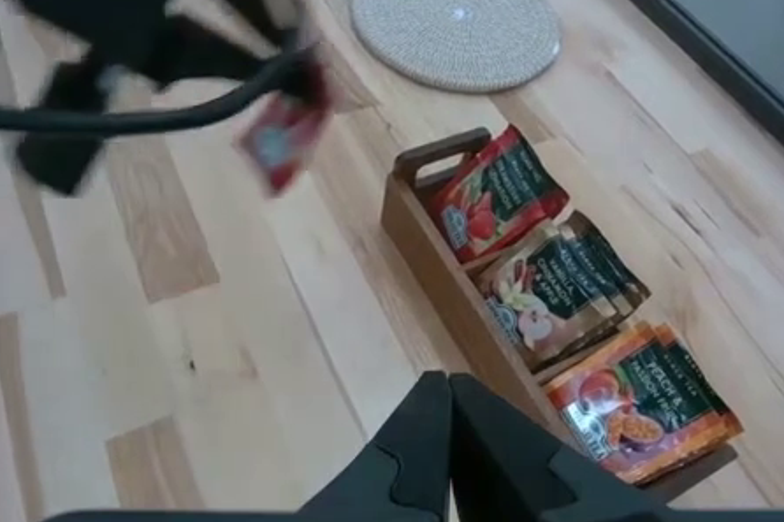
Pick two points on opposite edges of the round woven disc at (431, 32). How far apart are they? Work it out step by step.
Real size ≈ 18.9 cm
Edge pixels: (357, 32), (558, 32)
Size in pixels = 558 - 357 = 201 px
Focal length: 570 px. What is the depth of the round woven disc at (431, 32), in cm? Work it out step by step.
Distance from the camera = focal length · real size / size in pixels = 570 · 18.9 / 201 = 53.6 cm
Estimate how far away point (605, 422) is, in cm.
29.8
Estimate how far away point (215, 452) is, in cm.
31.3
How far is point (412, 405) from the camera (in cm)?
9.0
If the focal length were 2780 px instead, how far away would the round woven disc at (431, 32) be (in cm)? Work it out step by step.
Distance from the camera = focal length · real size / size in pixels = 2780 · 18.9 / 201 = 261.4 cm
